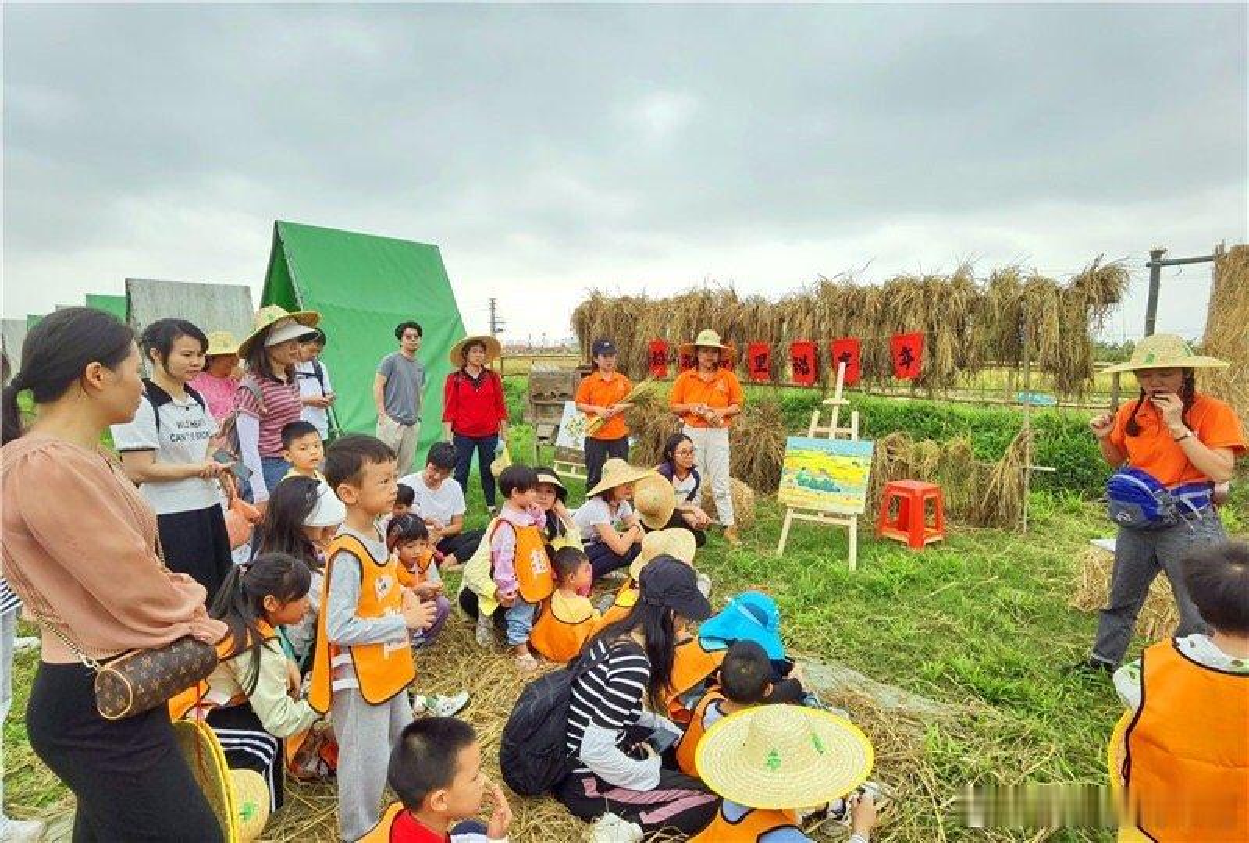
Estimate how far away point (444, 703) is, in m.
3.406
